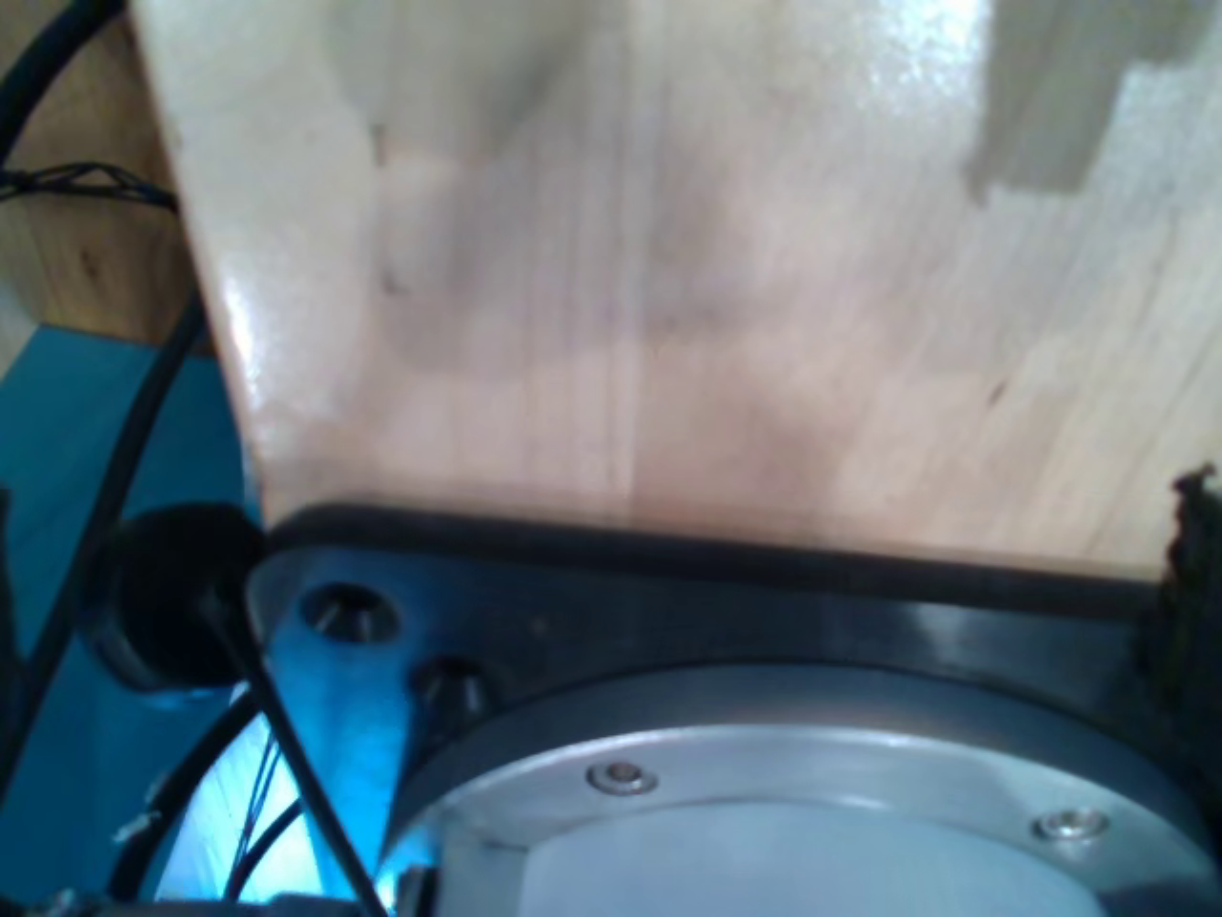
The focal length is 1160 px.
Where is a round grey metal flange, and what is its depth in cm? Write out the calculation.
Location: (982, 765)
Opposite edges: (431, 758), (1190, 802)
Apparent span = √((1190 - 431)² + (802 - 758)²) = 760 px
True span ≈ 9.2 cm
Depth = focal length × true span / apparent span = 1160 × 9.2 / 760 = 14.0 cm
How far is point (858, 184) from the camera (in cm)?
10.0
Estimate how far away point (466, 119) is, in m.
0.099
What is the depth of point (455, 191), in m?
0.104
